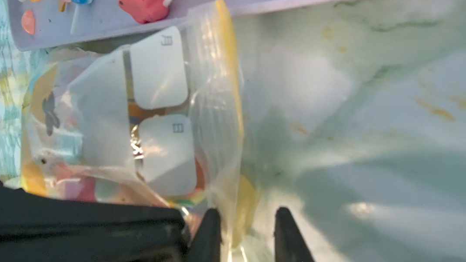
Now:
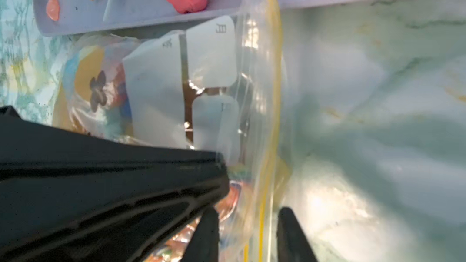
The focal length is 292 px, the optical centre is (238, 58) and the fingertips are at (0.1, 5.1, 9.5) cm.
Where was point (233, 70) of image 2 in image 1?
[183, 87]
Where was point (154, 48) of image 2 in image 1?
[102, 65]
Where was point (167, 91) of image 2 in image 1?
[114, 112]
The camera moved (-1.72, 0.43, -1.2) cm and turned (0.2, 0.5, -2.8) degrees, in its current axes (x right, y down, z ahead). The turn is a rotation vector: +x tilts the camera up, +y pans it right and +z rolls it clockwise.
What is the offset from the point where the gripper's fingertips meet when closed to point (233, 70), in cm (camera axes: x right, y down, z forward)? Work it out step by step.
Same point in image 1: (183, 87)
Lens distortion: small
With the camera's turn undone = (183, 87) rotated by (-0.2, -0.5, 2.8) degrees = (179, 85)
Disparity in x = 179 - 233 = -54 px
Pixels from centre = 179 - 238 = -59 px
Depth = (focal length × move right - pixels from centre × move ahead) / disparity = (292 × (-1.72) - (-59) × (-1.2)) / (-54) = (-502.24 - 70.8) / (-54) = -573.04 / (-54) = 10.6 cm
Right of the camera = (x - centre x) × depth / focal length = (233 - 238) × 10.6 / 292 = -0.2 cm
Down from the camera = (y - centre y) × depth / focal length = (70 - 58) × 10.6 / 292 = 0.4 cm
Offset = (right, down, depth) - fingertips = (-0.2, 0.4, 10.6) - (0.1, 5.1, 9.5) = (-0.3, -4.7, 1.1) cm
Would the fingertips close on that exact spot? no
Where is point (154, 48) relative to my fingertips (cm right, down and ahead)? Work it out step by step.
Same point in image 1: (102, 65)
Lens distortion: small
With the camera's turn undone = (102, 65) rotated by (-0.2, -0.5, 2.8) degrees = (99, 59)
Disparity in x = 99 - 154 = -55 px
Pixels from centre = 99 - 238 = -139 px
Depth = (focal length × move right - pixels from centre × move ahead) / disparity = (292 × (-1.72) - (-139) × (-1.2)) / (-55) = (-502.24 - 166.8) / (-55) = -669.04 / (-55) = 12.2 cm
Right of the camera = (x - centre x) × depth / focal length = (154 - 238) × 12.2 / 292 = -3.5 cm
Down from the camera = (y - centre y) × depth / focal length = (48 - 58) × 12.2 / 292 = -0.4 cm
Offset = (right, down, depth) - fingertips = (-3.5, -0.4, 12.2) - (0.1, 5.1, 9.5) = (-3.6, -5.5, 2.7) cm
Would the fingertips close on that exact spot? no
